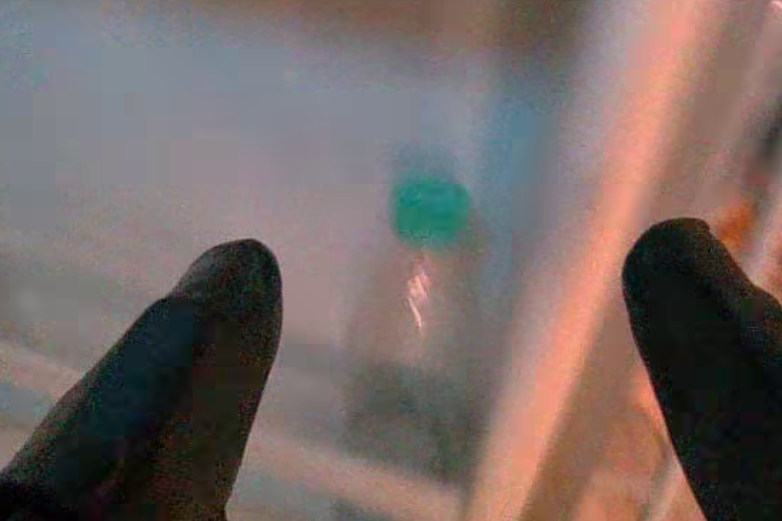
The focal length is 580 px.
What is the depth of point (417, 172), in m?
0.214
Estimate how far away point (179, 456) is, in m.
0.063
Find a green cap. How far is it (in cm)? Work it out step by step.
Position in the image: (431, 209)
Edges: (393, 213), (468, 213)
Apparent span = 468 - 393 = 75 px
Actual span ≈ 3.0 cm
Distance from the camera = focal length × actual span / apparent span = 580 × 3.0 / 75 = 23.2 cm
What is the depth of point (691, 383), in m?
0.079
